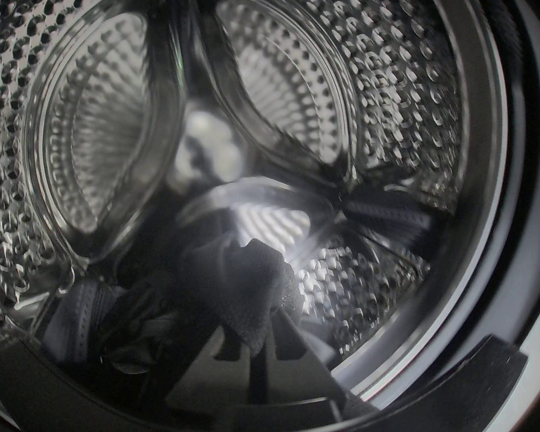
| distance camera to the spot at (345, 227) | 29 centimetres |
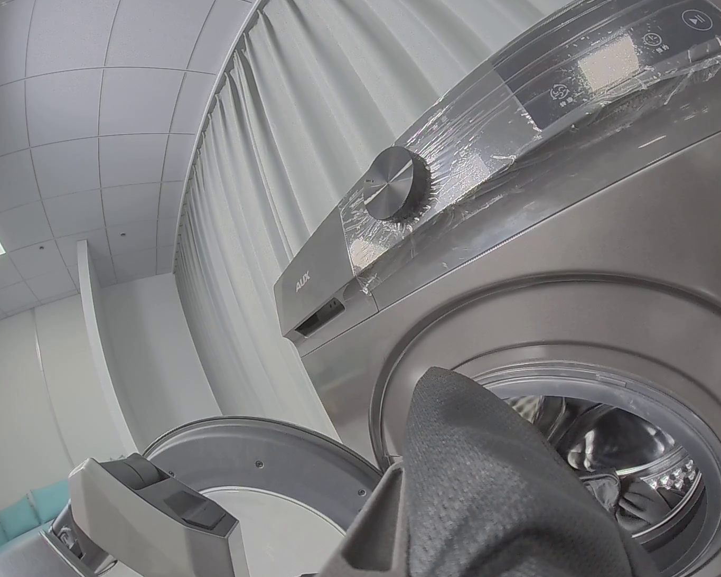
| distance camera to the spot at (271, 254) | 149 centimetres |
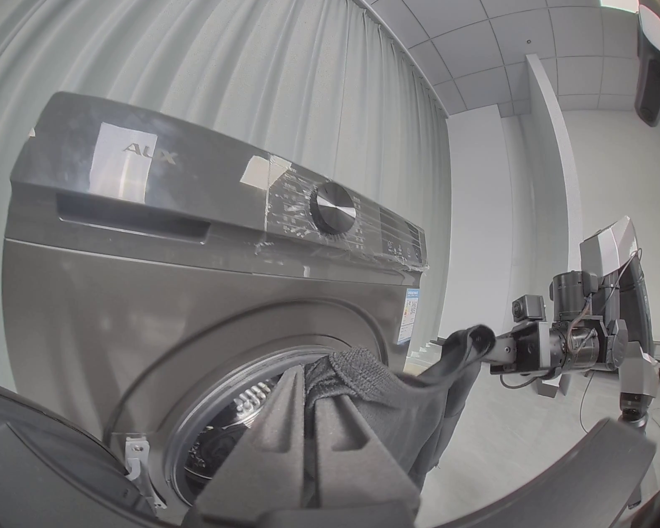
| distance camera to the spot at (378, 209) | 32 centimetres |
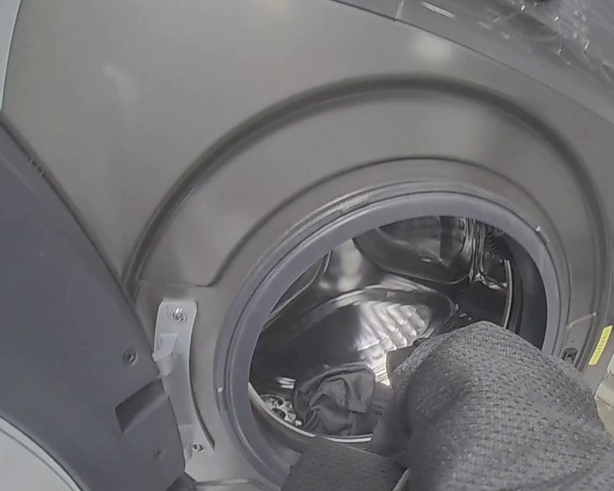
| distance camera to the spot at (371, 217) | 22 centimetres |
